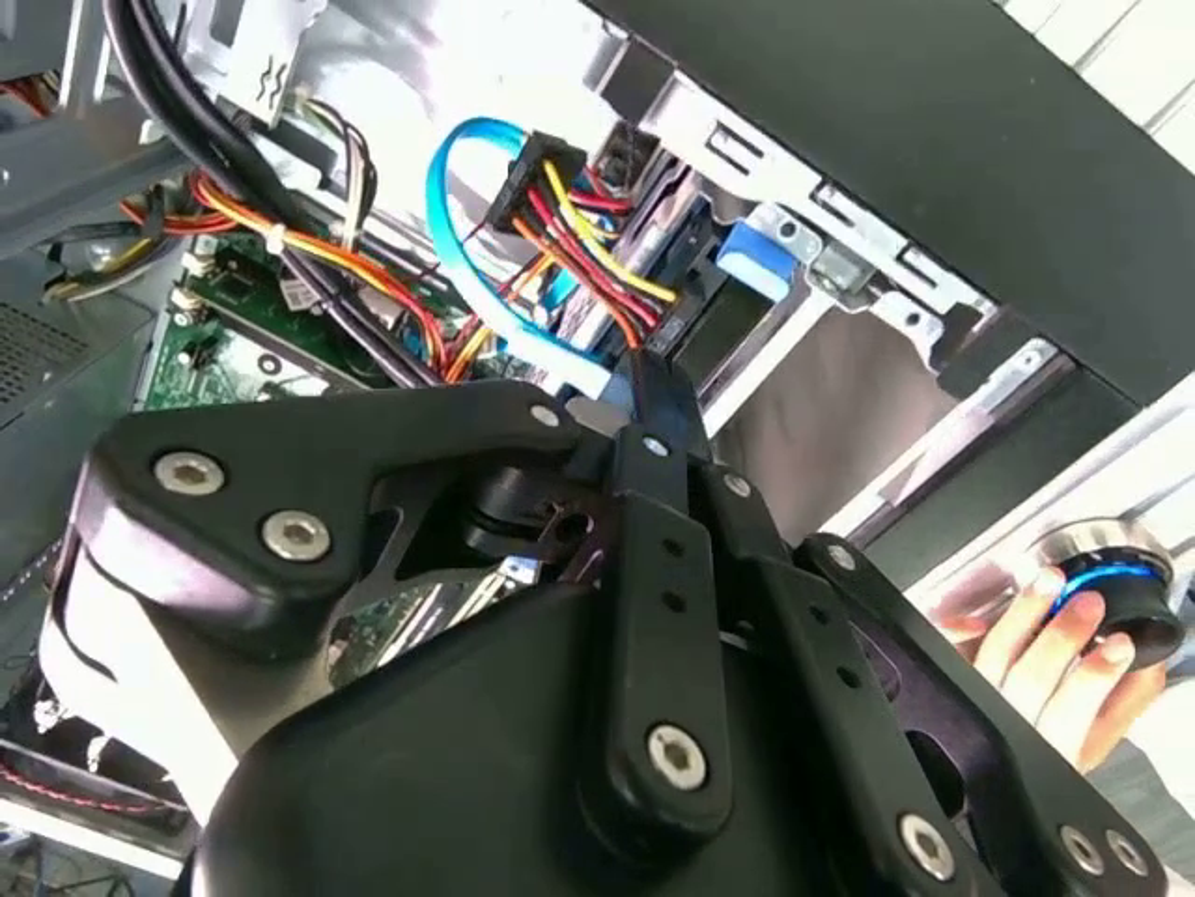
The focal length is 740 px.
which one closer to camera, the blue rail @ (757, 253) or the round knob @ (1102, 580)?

the blue rail

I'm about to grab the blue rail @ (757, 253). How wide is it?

approximately 12 millimeters

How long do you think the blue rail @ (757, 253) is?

approximately 18 millimeters

